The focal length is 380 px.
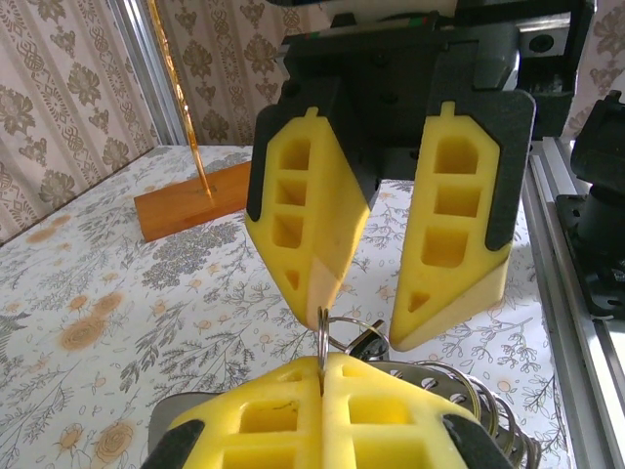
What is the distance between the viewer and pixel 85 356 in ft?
1.183

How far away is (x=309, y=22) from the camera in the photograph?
2.100 feet

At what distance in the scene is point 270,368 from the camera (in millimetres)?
325

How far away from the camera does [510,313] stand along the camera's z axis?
0.342 m

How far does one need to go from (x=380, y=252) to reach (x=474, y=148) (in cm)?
34.3

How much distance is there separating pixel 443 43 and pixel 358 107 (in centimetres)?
3.8

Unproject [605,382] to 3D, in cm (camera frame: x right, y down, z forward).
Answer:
(21.5, 10.9, 27.9)

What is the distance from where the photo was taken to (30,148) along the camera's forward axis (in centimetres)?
59.6

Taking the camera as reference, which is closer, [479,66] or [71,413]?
[479,66]

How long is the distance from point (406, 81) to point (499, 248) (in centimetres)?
6.1

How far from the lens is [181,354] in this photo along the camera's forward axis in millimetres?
350

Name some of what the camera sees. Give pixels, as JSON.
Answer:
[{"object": "thin metal ring", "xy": [321, 333]}]

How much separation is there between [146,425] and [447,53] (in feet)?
1.061

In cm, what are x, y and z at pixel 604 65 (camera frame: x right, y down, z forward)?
(42.3, -24.8, 55.3)

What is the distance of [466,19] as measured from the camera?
111mm

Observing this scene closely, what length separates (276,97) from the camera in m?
0.742

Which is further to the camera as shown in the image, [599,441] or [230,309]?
[230,309]
